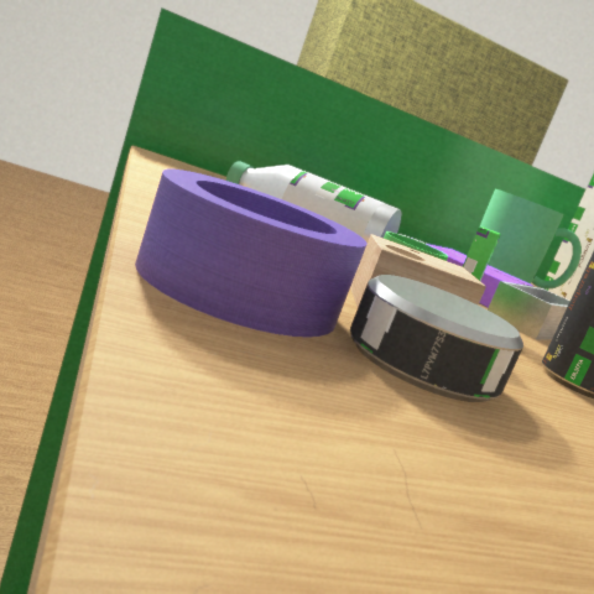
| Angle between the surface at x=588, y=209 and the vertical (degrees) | 0 |
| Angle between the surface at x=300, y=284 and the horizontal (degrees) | 90 |
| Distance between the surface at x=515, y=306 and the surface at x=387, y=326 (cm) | 26.9 |
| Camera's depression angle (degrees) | 14 |
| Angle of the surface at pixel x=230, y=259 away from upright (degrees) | 0 |
